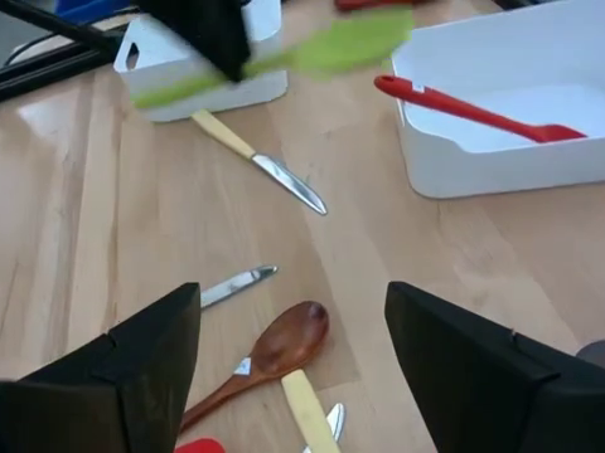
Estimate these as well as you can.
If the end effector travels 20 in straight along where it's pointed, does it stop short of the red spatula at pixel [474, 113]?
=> Nope
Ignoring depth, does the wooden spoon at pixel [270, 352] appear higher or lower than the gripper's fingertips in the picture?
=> In the picture, the wooden spoon at pixel [270, 352] appears lower than the gripper's fingertips.
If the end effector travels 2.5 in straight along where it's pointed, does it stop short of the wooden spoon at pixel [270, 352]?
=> Yep
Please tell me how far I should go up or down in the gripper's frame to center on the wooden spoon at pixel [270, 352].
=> You'd move 5.3 in down.
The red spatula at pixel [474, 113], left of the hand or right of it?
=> I'm going with right.
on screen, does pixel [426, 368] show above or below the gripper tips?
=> In the photo, pixel [426, 368] is below the gripper tips.
